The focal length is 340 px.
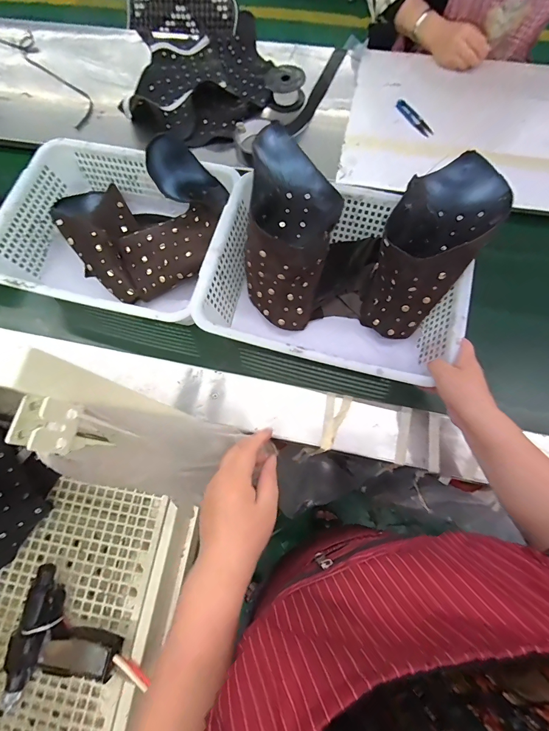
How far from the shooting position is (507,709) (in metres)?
0.165

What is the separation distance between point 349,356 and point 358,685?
0.476m

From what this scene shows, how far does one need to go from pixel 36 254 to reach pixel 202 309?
38.0 cm

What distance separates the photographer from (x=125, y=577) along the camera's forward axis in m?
0.442

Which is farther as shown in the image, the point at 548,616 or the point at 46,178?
the point at 46,178

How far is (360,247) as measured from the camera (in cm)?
59.3

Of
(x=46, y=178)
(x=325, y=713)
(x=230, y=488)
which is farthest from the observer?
(x=46, y=178)

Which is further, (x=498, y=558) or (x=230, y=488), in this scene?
(x=230, y=488)

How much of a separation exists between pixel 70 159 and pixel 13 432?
625 millimetres

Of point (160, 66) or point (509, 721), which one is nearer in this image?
point (509, 721)

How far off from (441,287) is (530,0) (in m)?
0.643

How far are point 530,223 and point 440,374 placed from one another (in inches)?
16.49

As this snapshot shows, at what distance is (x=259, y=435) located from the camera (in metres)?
0.351

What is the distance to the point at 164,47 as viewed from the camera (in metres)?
0.779

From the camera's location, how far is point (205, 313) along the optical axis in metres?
0.513

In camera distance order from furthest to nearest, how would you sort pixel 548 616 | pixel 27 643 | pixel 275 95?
pixel 275 95
pixel 27 643
pixel 548 616

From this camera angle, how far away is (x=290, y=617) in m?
0.248

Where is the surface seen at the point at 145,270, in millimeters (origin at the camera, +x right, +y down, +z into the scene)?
(-229, -169, 603)

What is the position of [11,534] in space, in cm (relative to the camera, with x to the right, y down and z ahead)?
(-33.0, 21.2, 42.6)

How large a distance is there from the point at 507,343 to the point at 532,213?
0.825 feet

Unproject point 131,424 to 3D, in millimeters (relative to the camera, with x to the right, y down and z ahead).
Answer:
(-129, 53, 307)

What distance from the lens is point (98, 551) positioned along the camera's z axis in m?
0.451

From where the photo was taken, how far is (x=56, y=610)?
0.406m
